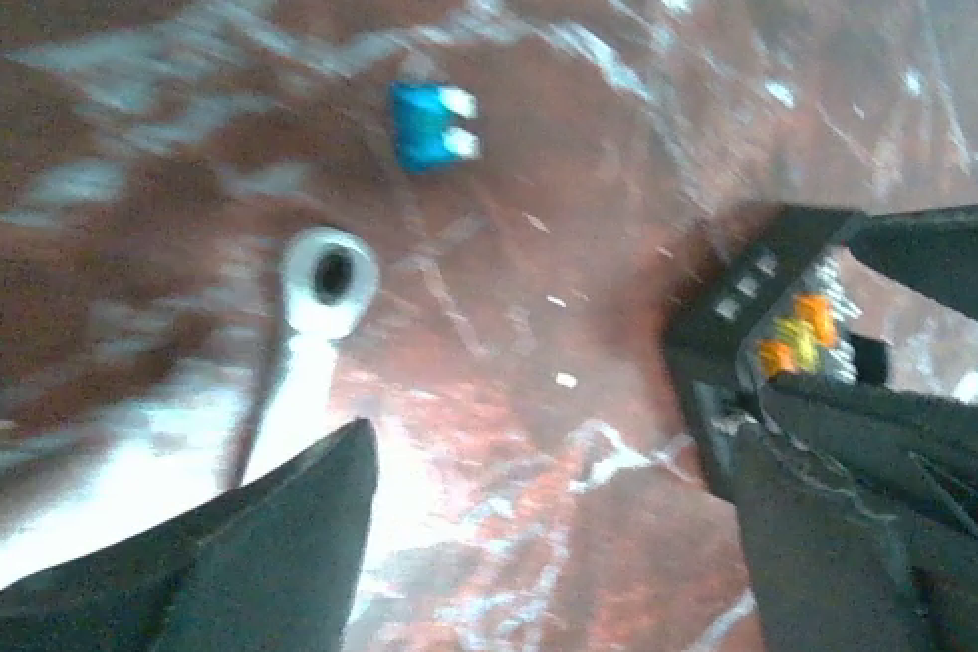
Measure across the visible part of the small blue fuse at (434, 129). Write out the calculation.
Real span ~ 1.9 cm
Opposite edges: (432, 82), (436, 168)
Apparent span = sqrt((436 - 432)**2 + (168 - 82)**2) = 86 px
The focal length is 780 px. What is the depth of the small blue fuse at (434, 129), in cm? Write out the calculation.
Depth = focal length * real span / apparent span = 780 * 1.9 / 86 = 17.2 cm
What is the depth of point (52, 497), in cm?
14.1
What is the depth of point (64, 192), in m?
0.133
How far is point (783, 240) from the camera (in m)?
0.268
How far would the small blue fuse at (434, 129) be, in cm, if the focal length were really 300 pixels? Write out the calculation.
Depth = focal length * real span / apparent span = 300 * 1.9 / 86 = 6.6 cm
